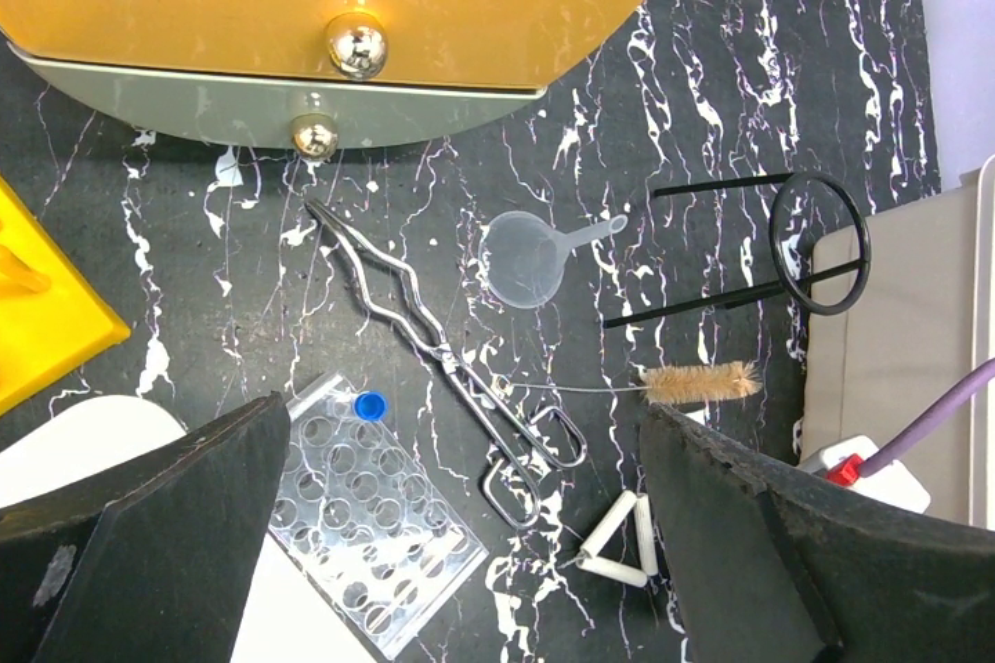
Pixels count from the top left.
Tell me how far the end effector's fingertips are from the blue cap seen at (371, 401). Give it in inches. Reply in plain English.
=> The distance separating the blue cap seen at (371, 401) from the fingertips is 4.6 in.
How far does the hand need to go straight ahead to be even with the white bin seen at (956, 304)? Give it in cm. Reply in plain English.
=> Measured along the approach axis, the fingertips are short of the white bin seen at (956, 304) by 17.8 cm.
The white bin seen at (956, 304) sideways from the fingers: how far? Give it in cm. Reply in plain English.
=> The horizontal offset in the image from the tool tip to the white bin seen at (956, 304) is 31.8 cm to the right.
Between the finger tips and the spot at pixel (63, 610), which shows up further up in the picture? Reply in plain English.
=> The finger tips are further up in the picture.
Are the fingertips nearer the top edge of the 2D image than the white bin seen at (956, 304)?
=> No.
